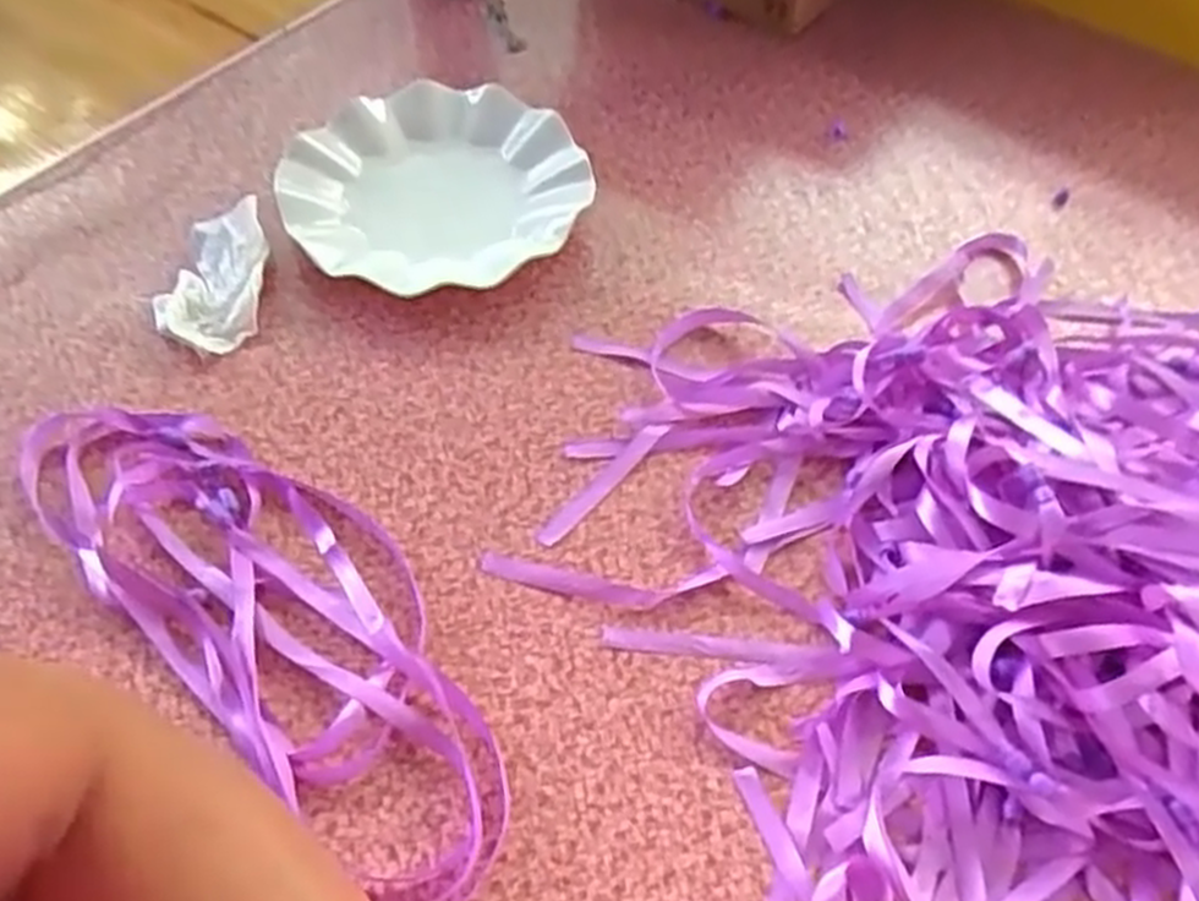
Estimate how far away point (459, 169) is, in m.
0.604
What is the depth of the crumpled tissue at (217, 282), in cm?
57.0
